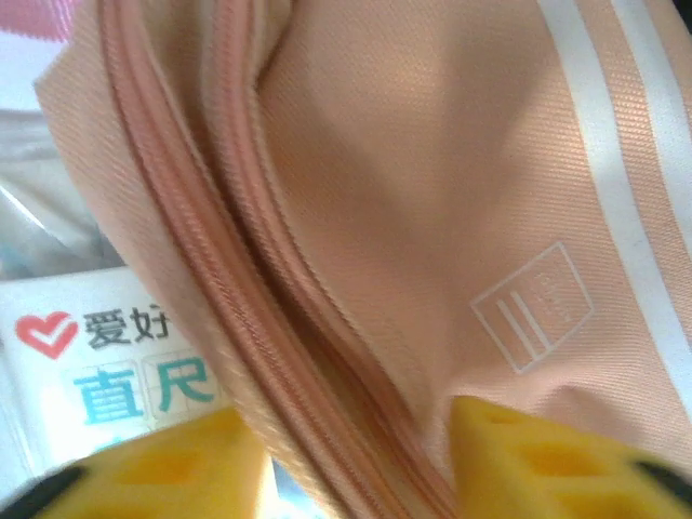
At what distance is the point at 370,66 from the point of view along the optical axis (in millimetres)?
90

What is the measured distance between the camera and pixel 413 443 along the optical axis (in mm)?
85

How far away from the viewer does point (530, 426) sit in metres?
0.073

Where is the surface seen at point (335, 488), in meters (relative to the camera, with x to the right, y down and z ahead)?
(-0.002, 0.040, 0.076)

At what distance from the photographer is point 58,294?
0.086 metres

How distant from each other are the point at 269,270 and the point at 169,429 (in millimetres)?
33

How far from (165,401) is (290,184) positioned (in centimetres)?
5.5

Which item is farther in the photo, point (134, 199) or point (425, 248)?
point (425, 248)

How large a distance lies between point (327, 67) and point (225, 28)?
21 mm

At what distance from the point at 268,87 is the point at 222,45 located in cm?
1.1

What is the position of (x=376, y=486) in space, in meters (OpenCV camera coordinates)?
(0.006, 0.041, 0.078)

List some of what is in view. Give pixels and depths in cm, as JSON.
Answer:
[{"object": "white ruler package", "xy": [65, 378], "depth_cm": 8.9}]

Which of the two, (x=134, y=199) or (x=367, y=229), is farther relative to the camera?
(x=367, y=229)

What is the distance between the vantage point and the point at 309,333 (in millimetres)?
83

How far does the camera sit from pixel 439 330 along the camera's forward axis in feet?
0.328

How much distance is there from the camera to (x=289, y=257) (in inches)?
3.14

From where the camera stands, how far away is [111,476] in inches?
2.44
